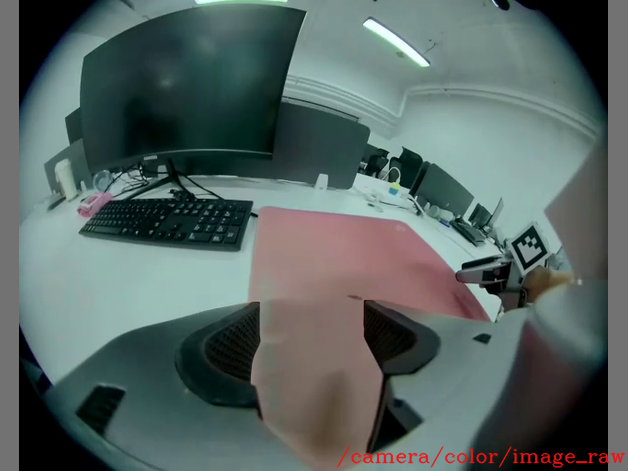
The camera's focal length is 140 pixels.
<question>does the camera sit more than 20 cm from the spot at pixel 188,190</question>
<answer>yep</answer>
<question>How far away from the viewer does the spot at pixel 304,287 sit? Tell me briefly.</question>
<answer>The camera is 16.2 cm from the spot at pixel 304,287.</answer>
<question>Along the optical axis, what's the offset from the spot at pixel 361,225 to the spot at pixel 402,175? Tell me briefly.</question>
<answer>About 102.5 cm.</answer>
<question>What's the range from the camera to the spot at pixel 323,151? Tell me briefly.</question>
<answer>It's 40.7 cm away.</answer>
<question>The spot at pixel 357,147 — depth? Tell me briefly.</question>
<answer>Depth: 41.8 cm.</answer>
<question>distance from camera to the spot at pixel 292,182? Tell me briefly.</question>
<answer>Somewhere near 47.5 cm.</answer>
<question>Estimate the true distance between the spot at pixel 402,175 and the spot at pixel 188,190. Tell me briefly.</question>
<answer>Estimated: 177.5 cm.</answer>
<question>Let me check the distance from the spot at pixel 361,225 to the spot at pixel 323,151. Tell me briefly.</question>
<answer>Close to 27.3 cm.</answer>
